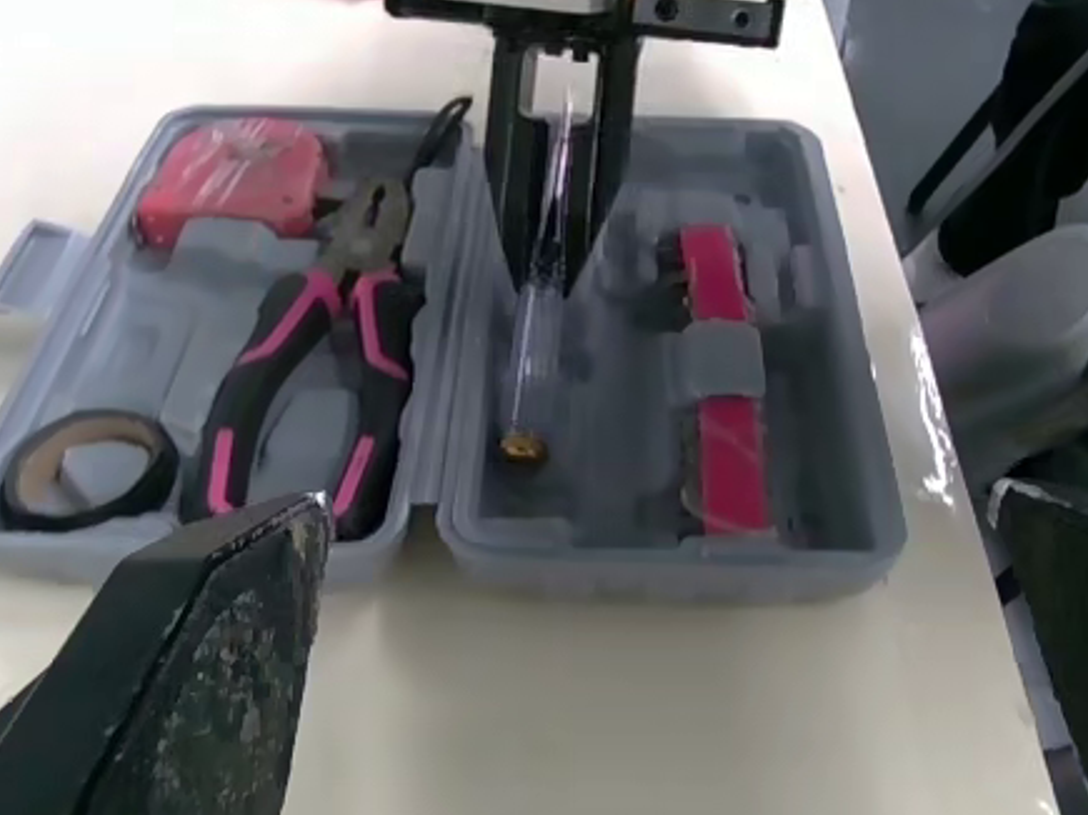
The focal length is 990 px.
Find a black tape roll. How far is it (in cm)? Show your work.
Location: (36, 466)
Edge pixels: (6, 471), (176, 471)
Size in pixels = 176 - 6 = 170 px
True size ≈ 4.7 cm
Distance = focal length · true size / size in pixels = 990 · 4.7 / 170 = 27.4 cm
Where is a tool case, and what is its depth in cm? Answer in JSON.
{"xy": [148, 323], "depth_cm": 31.1}
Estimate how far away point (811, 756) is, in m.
0.233
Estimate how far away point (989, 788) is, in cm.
22.9
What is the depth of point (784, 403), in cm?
28.4
